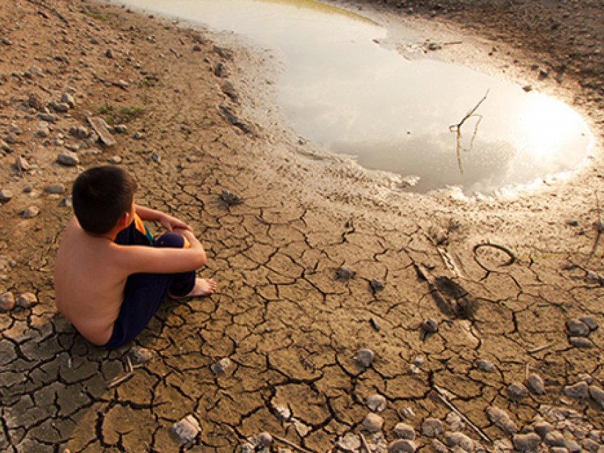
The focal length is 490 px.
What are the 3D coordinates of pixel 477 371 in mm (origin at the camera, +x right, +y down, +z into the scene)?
(936, 776, 2699)

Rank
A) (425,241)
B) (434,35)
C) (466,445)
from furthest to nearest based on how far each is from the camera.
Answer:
(434,35) → (425,241) → (466,445)

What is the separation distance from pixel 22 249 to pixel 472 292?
2935 mm

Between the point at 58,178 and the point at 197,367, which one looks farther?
the point at 58,178

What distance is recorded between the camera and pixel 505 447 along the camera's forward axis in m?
2.34

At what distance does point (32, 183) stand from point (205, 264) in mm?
1622

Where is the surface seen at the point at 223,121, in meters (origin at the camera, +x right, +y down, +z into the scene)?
(-0.82, -1.09, 5.03)

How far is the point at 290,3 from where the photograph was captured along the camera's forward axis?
8881 mm

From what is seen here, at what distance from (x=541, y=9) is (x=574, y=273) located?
256 inches

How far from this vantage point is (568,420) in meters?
2.47

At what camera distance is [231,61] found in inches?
253

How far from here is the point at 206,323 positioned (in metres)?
2.77

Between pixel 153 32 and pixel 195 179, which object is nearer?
pixel 195 179

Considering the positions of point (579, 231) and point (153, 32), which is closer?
point (579, 231)

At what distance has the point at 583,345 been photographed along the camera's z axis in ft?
9.54

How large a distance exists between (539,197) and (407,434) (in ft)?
9.28

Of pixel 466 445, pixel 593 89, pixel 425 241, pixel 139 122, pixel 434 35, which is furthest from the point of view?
pixel 434 35

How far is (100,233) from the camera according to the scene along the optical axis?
2.20 metres

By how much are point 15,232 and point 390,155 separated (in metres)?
3.28

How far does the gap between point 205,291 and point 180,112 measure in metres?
2.71

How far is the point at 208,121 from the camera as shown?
4973 millimetres

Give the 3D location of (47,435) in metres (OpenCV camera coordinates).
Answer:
(-1.13, 0.93, 2.11)

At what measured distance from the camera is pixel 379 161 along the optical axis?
4.68 metres
